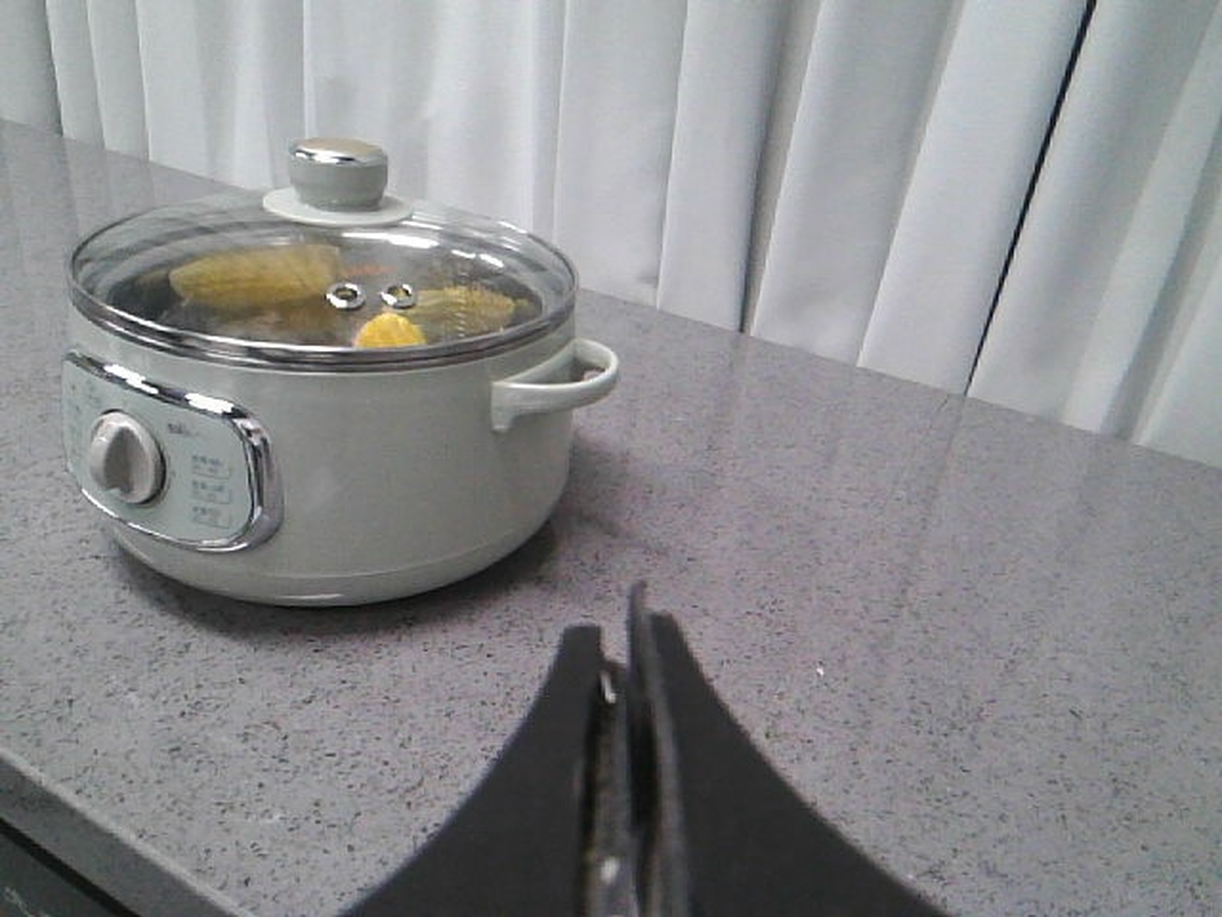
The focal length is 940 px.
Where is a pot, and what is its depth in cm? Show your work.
Position in the image: (382, 480)
Opposite edges: (79, 489), (576, 277)
Span in the image = √((576 − 79)² + (489 − 277)²) = 540 px
Actual span ≈ 25.1 cm
Depth = focal length × actual span / span in the image = 940 × 25.1 / 540 = 43.7 cm
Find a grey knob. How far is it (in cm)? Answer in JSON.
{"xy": [338, 172], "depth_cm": 44.2}
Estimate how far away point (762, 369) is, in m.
0.78
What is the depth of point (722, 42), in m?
0.75
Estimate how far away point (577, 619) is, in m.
0.46
